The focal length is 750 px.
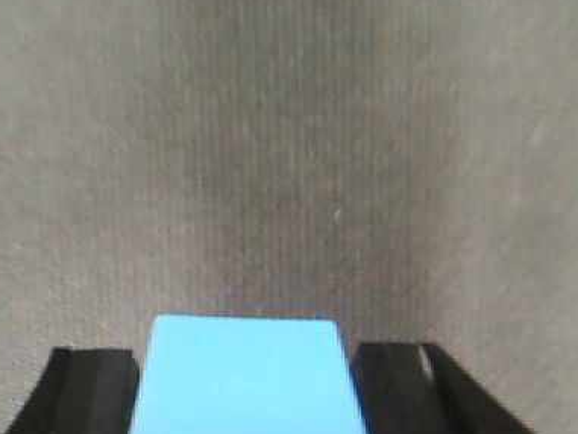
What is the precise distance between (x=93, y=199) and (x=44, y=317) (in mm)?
35

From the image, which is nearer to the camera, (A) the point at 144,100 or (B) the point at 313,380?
(B) the point at 313,380

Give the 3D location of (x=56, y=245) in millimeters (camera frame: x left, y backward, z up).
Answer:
(62, -198, -8)

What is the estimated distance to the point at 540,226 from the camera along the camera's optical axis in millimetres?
202

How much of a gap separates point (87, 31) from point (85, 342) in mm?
83

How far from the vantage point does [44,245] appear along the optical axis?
198mm

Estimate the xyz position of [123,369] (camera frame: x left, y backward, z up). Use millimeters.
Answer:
(23, -102, -21)

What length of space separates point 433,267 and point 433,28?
62 millimetres

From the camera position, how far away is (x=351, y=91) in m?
0.196

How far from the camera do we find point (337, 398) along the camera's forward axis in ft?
0.311

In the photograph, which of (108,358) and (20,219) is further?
(20,219)

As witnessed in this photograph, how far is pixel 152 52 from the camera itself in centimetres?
19.1

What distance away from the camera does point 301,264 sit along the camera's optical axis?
0.203 meters

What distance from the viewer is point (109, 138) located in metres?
0.194

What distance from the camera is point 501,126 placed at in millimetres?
198

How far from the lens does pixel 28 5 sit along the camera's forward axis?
0.614 feet

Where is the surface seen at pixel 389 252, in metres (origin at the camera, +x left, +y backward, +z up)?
(-0.026, -0.202, -0.009)

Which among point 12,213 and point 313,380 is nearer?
point 313,380

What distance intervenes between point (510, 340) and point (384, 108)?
7.0cm

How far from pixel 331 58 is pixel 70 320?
99 millimetres

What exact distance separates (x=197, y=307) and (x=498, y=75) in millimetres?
99
